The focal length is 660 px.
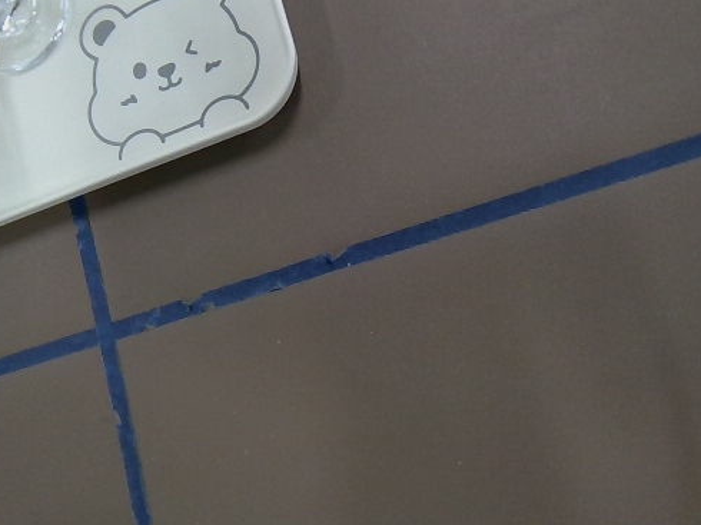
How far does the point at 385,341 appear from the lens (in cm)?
31.4

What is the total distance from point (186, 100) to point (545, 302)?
21.0 cm

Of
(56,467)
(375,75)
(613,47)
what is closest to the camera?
(613,47)

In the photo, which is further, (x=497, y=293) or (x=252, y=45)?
(x=252, y=45)

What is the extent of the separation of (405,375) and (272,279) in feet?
0.267

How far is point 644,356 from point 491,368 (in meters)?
0.065

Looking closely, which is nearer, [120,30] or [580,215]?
[580,215]

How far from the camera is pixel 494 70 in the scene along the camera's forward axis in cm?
31.4

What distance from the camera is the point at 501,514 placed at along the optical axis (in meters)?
0.293

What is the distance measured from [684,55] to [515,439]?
0.612ft

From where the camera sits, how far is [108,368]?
0.349 metres

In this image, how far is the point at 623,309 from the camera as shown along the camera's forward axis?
289 millimetres

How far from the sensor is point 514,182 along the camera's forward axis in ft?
1.004

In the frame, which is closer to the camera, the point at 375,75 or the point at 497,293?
the point at 497,293

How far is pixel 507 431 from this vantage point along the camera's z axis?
296mm

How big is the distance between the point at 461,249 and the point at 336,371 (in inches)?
3.27

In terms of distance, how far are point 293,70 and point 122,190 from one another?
0.115m

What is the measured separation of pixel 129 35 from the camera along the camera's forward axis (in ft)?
1.199

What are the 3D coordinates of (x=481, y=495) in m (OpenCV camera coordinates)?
(0.058, 0.104, 0.296)

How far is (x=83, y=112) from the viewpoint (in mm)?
367

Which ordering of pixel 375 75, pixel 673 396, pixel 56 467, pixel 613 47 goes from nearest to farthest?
pixel 673 396
pixel 613 47
pixel 375 75
pixel 56 467

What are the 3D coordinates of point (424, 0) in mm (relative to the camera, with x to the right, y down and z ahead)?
(36, -129, 326)

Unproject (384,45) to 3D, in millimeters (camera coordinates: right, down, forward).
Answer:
(17, -108, 329)
